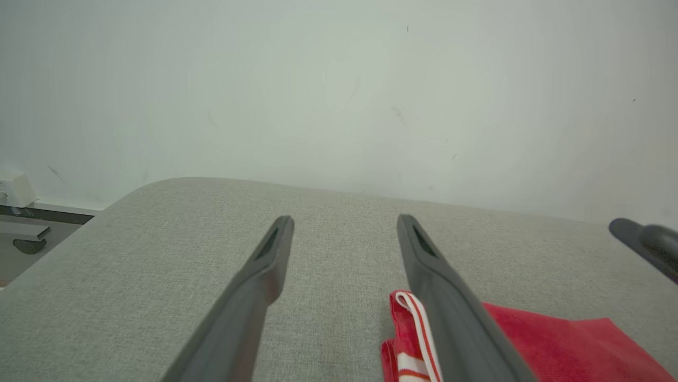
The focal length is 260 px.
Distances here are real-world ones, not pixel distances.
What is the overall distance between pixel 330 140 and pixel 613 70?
0.637 meters

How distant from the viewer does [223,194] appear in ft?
1.192

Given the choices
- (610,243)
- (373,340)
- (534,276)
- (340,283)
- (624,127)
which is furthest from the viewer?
(624,127)

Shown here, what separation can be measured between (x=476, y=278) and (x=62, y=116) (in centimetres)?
94.0

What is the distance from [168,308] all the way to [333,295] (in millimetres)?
134

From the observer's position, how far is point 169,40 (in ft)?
1.707

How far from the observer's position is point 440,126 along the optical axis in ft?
1.950

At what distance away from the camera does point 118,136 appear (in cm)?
62.4

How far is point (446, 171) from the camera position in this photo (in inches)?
25.70

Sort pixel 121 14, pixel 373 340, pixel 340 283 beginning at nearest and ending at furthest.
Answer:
pixel 373 340, pixel 340 283, pixel 121 14

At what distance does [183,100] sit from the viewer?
57.8 centimetres

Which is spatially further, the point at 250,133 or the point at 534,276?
the point at 250,133

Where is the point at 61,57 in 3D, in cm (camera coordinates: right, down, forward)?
(-62.5, -32.9, 53.6)

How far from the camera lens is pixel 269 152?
2.082 feet

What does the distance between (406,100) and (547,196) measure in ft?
1.559

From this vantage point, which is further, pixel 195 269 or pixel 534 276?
pixel 534 276

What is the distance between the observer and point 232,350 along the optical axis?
0.188 ft

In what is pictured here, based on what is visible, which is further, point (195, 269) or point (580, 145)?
point (580, 145)

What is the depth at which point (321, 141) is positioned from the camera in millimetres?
619

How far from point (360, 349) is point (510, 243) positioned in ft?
0.817

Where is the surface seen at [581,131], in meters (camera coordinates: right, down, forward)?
(0.576, -0.170, 0.591)

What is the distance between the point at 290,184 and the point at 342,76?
29.0 centimetres

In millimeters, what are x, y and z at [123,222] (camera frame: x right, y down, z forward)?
(-258, 23, 300)
